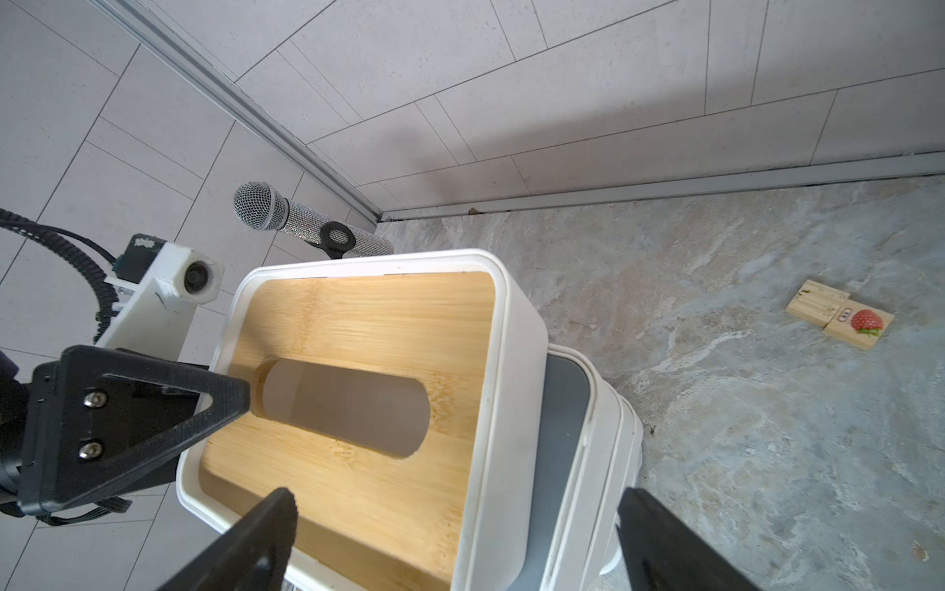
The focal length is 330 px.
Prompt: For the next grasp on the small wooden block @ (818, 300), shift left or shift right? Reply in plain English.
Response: The small wooden block @ (818, 300) lies to the gripper's right.

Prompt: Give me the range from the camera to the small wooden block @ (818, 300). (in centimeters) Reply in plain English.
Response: The small wooden block @ (818, 300) appears at a camera distance of 31.3 centimeters.

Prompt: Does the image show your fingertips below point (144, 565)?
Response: No.

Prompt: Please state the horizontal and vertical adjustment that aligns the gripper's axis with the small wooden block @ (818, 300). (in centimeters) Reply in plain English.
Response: The in-plane displacement from the gripper axis to the small wooden block @ (818, 300) amounts to 34.0 centimeters to the right and 4.1 centimeters down.

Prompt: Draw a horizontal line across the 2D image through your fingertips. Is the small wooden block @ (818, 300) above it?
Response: Yes.

